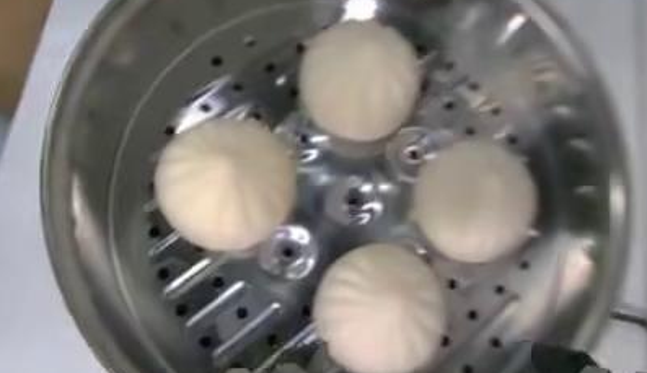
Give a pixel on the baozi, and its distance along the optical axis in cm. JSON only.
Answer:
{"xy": [380, 308], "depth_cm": 27.7}

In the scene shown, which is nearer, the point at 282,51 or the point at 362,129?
the point at 362,129

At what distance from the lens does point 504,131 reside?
1.151ft

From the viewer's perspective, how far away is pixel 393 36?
32.7 cm

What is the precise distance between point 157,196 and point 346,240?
0.109m

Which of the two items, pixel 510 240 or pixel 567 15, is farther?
pixel 567 15

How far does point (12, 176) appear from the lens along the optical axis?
488 mm

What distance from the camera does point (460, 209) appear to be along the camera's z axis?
30.1 centimetres

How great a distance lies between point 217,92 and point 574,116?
0.724 feet

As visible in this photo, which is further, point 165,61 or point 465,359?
point 165,61

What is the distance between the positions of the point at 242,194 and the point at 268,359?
0.311ft

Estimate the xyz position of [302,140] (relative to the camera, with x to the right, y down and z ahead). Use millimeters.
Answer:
(-12, -28, 344)

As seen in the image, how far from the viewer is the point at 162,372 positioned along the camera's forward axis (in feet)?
0.922

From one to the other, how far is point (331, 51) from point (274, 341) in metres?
0.172

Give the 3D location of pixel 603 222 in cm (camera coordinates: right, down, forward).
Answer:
(15.7, 1.9, 27.9)

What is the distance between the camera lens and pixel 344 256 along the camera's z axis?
0.990 ft

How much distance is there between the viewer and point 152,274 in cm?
31.4

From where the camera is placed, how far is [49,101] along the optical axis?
512mm
